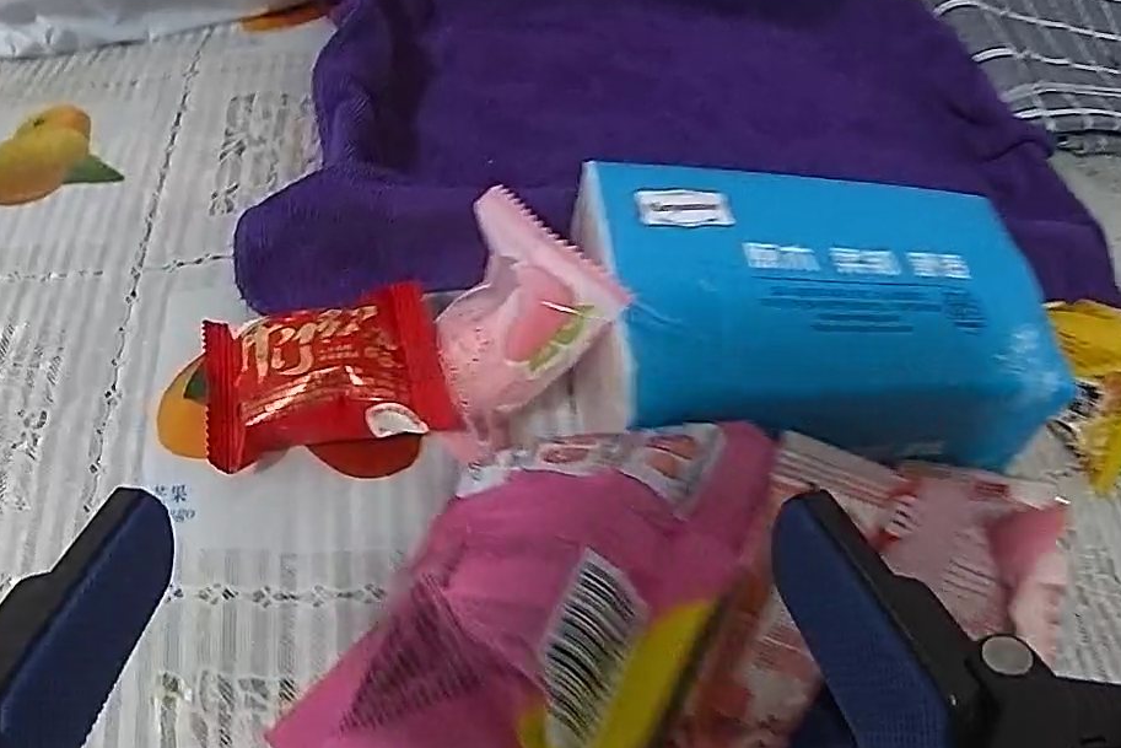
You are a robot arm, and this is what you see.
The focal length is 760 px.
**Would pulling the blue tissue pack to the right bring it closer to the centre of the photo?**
No

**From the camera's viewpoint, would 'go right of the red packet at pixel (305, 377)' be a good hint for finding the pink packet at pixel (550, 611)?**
Yes

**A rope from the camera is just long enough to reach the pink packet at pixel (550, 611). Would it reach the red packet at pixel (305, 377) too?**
No

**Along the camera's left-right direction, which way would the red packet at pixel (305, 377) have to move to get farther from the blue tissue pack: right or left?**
Left

